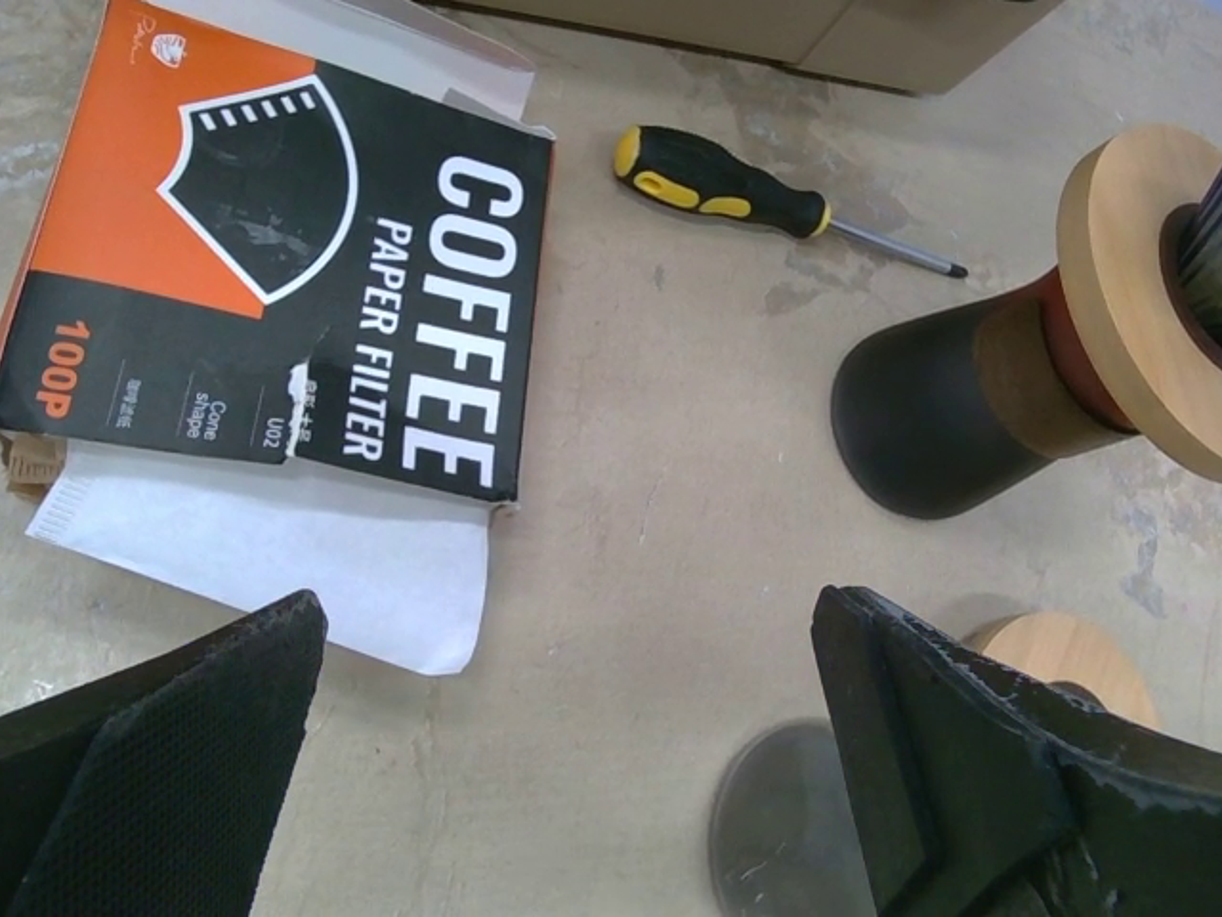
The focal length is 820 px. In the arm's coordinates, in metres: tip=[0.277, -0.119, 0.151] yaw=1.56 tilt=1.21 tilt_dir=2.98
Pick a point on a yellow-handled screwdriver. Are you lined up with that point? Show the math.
Yellow-handled screwdriver: at (678, 167)
Going straight down, the gripper lands at: (462, 657)
Gap right in the picture ≈ 0.075 m
Gap up in the picture ≈ 0.199 m
Picture right, in the arm's axes = (cos(yaw), sin(yaw)) = (cos(1.56), sin(1.56)) = (0.011, 1.000)
Picture up, in the arm's axes = (-sin(yaw), cos(yaw)) = (-1.000, 0.011)
Move = gap right × picture right + gap up × picture up = 0.075 × (0.011, 1.000) + 0.199 × (-1.000, 0.011) = (-0.198, 0.077) m
New position = tip + move = (0.277, -0.119) + (-0.198, 0.077) = (0.079, -0.042) m
Distance to move = √((-0.198)² + 0.077²) = 0.212 m
Lined up (within 0.02 m)? 0.212 ≥ 0.02, so no
